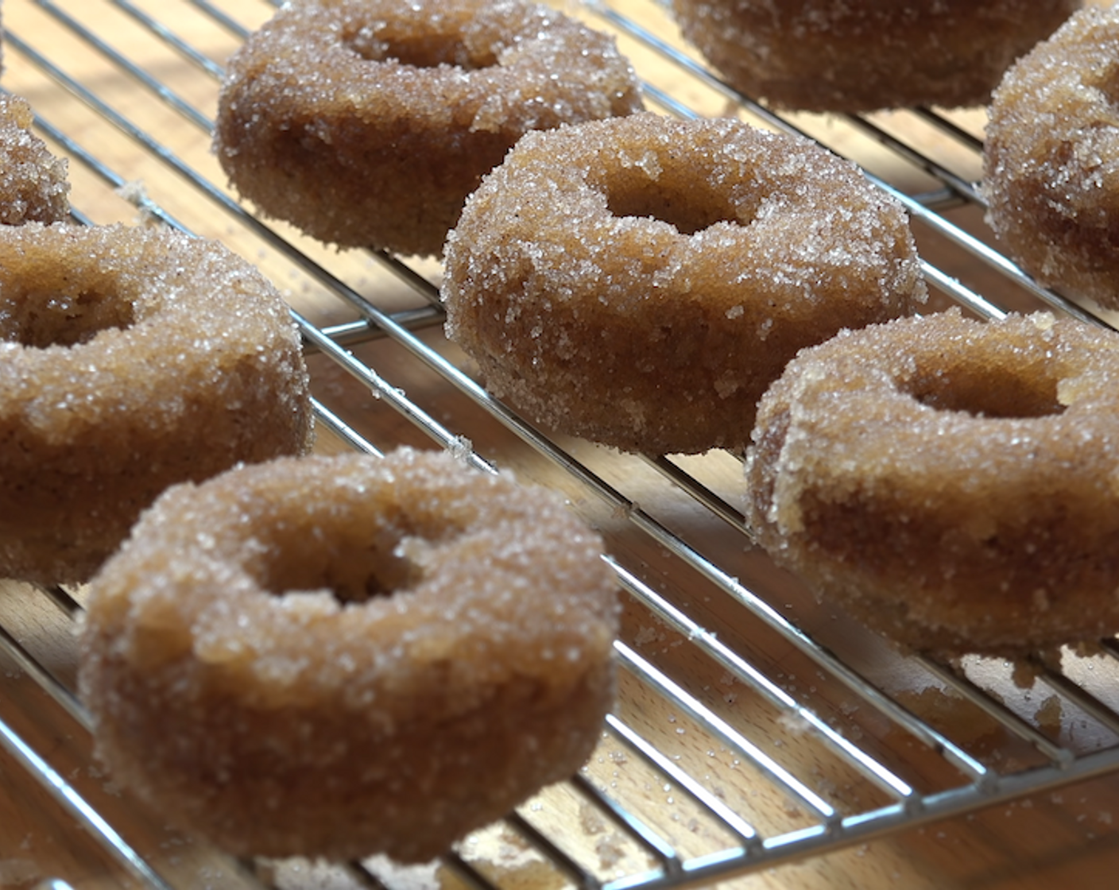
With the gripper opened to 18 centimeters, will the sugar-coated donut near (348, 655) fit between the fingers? yes
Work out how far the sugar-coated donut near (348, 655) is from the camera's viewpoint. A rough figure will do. 38 centimeters
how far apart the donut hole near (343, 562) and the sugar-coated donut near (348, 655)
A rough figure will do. 4 centimeters
